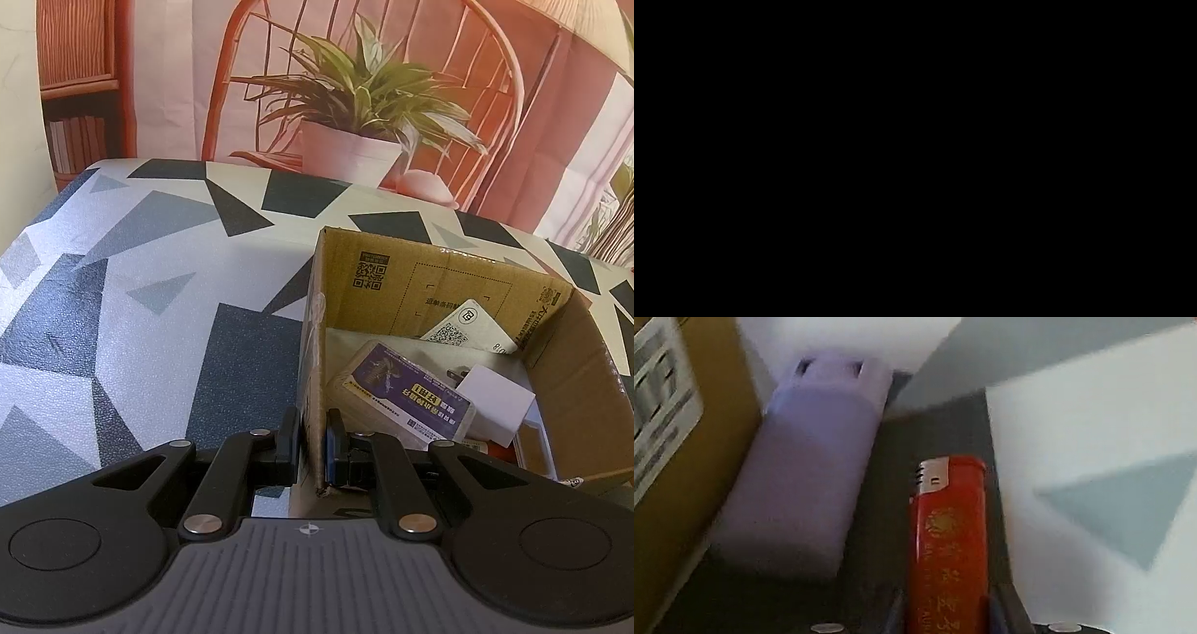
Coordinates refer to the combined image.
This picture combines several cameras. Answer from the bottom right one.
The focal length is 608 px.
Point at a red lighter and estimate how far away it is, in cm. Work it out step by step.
Position in the image: (947, 576)
Edges: (908, 582), (989, 582)
Apparent span = 989 − 908 = 81 px
Actual span ≈ 1.8 cm
Distance = focal length × actual span / apparent span = 608 × 1.8 / 81 = 13.5 cm
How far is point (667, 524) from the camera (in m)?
0.17
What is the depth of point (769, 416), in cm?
20.8
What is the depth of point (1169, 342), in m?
0.27
